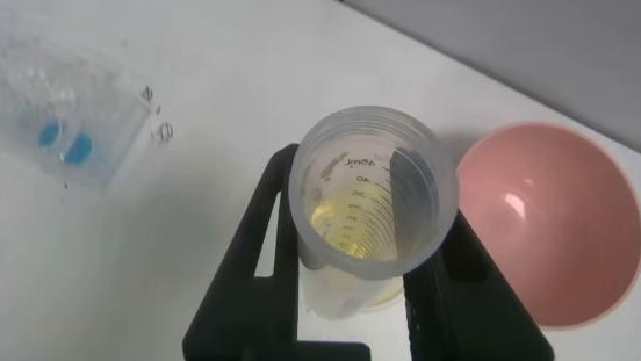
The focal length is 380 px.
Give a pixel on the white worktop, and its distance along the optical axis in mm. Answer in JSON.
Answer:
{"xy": [85, 267], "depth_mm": 302}

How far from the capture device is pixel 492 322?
0.230 feet

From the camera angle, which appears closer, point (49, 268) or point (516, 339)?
point (516, 339)

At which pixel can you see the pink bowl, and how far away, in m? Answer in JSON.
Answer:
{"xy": [556, 225], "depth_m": 0.322}

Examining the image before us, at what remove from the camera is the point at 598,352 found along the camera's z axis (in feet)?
1.081

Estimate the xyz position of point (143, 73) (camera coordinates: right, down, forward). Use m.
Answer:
(-0.159, -0.096, 0.333)

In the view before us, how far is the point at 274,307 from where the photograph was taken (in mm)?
73

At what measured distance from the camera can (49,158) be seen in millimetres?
313

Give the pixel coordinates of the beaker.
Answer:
(346, 301)

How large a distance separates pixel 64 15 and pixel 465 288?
408mm

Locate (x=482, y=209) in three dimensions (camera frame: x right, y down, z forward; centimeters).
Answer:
(14.1, 2.5, 33.0)

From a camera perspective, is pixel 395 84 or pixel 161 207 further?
pixel 395 84

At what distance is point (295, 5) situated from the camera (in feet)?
1.172

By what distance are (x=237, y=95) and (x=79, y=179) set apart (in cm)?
15.1

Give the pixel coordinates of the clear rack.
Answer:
[47, 102]

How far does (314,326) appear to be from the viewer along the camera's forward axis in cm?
30.7

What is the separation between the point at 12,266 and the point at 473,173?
1.257 feet

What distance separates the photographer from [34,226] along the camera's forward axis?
0.304 meters

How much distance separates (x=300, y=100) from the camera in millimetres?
342

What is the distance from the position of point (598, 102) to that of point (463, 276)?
1.119ft

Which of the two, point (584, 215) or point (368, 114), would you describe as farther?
point (584, 215)
